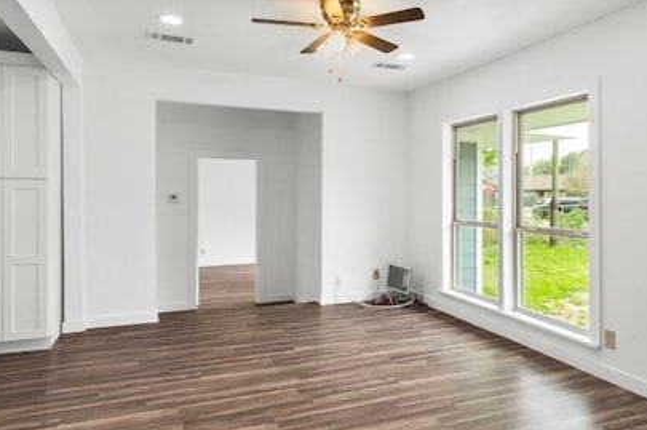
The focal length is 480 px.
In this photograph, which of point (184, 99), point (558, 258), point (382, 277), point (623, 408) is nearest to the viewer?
point (623, 408)

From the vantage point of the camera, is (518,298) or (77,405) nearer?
(77,405)

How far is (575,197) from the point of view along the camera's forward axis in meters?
3.84

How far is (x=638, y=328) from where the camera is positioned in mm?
3191

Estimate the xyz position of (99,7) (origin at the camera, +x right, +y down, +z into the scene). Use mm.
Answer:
(-1615, -1520, 3559)

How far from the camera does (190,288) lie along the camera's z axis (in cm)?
613

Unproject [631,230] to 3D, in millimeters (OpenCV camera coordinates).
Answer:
(2179, 112, 3220)

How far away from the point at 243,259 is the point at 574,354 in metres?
7.30

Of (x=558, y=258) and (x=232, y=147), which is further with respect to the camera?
(x=232, y=147)

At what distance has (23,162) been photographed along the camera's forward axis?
434cm

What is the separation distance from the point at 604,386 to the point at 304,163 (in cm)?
424

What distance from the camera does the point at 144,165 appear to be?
17.0ft

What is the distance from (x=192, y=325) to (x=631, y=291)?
416 centimetres

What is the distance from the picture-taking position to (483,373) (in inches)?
144

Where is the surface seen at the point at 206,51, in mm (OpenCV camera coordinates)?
(-1100, -1567, 4611)

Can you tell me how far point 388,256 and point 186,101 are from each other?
10.1ft

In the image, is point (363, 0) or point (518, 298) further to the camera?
point (518, 298)

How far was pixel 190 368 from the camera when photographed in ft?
13.1

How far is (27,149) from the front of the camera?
14.2ft

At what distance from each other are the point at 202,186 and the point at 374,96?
4989mm

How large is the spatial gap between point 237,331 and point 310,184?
2.05m

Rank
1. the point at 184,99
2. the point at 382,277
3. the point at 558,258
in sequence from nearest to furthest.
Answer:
the point at 558,258 → the point at 184,99 → the point at 382,277

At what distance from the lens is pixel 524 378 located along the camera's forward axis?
3.53 metres
